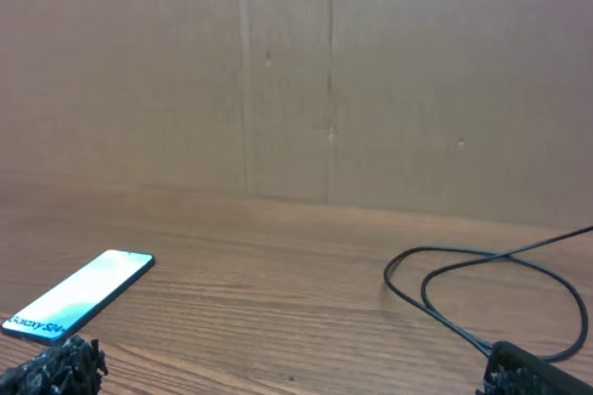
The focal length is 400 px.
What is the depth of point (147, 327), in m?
0.389
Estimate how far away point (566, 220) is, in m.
0.558
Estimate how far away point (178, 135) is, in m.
0.706
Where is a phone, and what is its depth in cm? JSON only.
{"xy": [55, 315], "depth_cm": 39.7}
